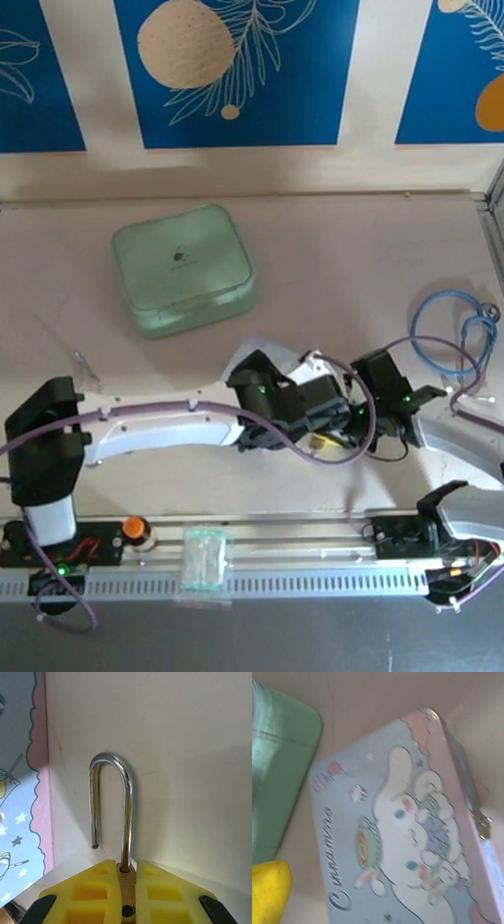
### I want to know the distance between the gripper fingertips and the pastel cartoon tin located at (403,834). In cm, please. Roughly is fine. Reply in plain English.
The distance separating the pastel cartoon tin located at (403,834) from the fingertips is 6 cm.

